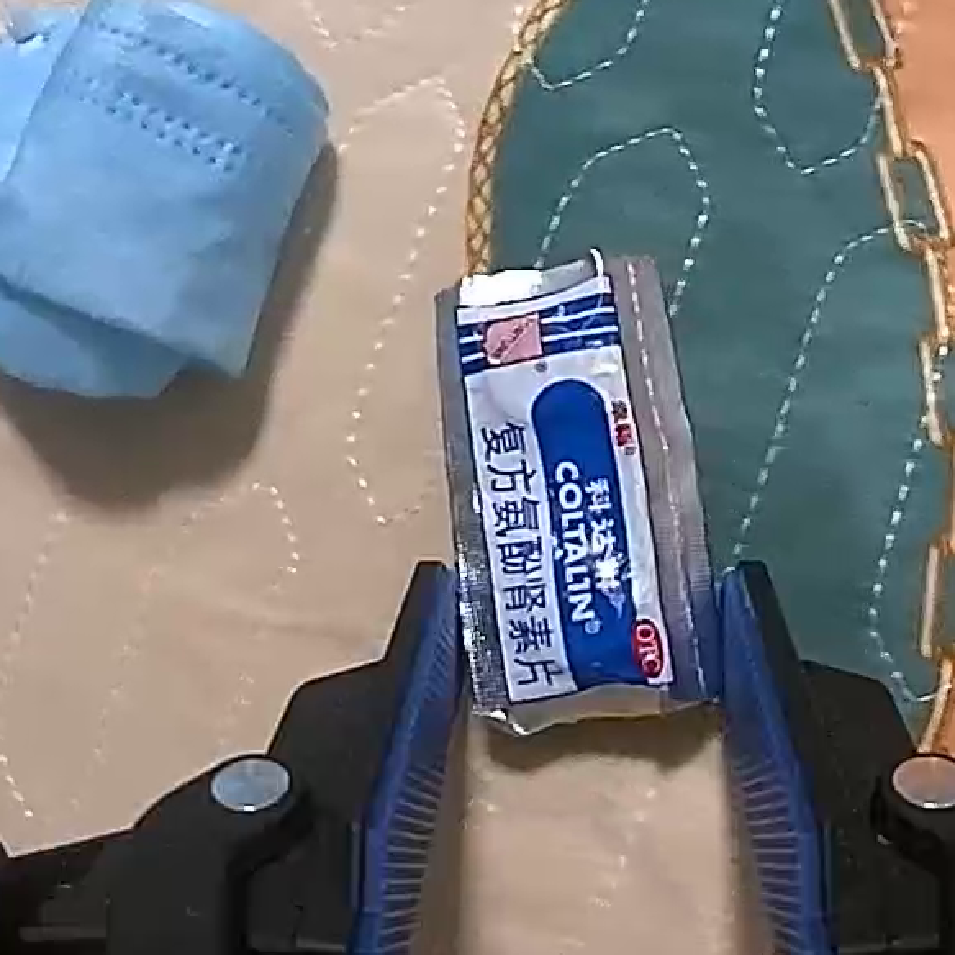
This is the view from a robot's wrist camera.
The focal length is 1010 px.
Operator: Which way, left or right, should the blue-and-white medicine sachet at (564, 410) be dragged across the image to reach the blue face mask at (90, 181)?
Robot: left
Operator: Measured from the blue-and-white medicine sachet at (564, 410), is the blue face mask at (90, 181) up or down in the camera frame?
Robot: up
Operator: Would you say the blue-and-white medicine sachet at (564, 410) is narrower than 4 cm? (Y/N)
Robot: Y
